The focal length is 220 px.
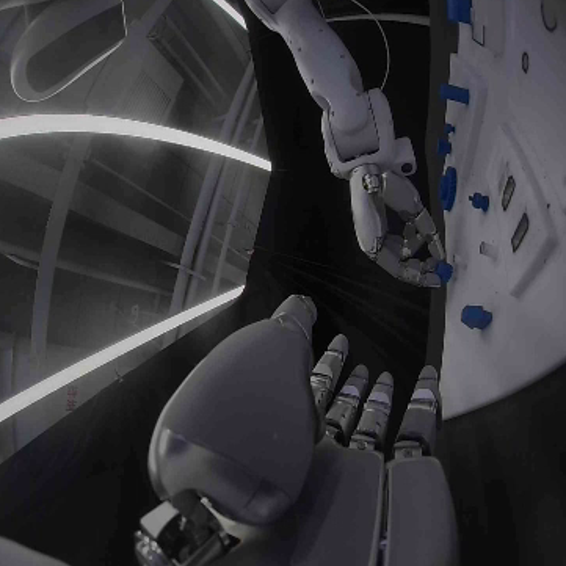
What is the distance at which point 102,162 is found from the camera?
4.981 ft

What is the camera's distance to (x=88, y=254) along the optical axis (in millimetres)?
1527

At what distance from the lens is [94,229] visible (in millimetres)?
1539

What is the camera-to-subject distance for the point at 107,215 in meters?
1.586
